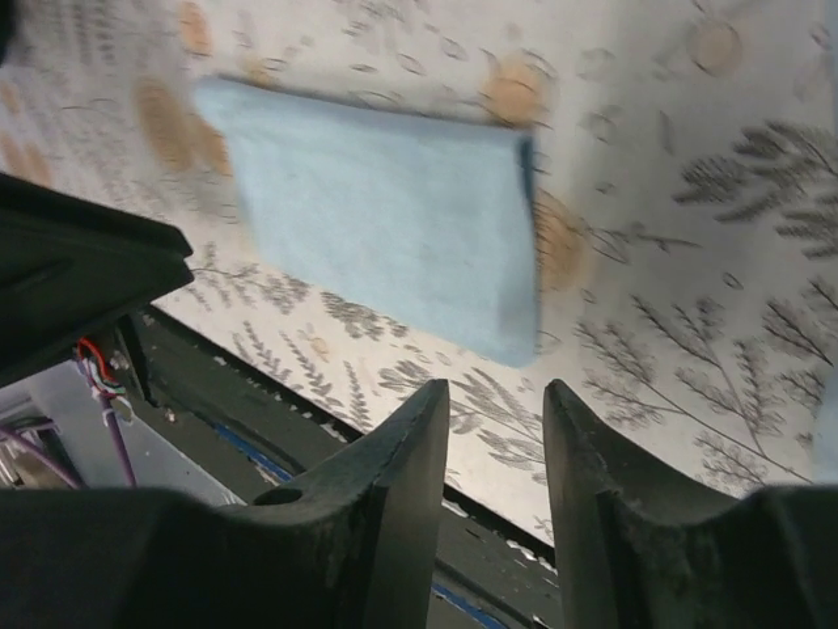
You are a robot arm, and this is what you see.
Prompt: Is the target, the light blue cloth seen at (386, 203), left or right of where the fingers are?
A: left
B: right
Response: A

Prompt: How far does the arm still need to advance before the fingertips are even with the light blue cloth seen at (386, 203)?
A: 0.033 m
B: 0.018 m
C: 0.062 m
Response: C

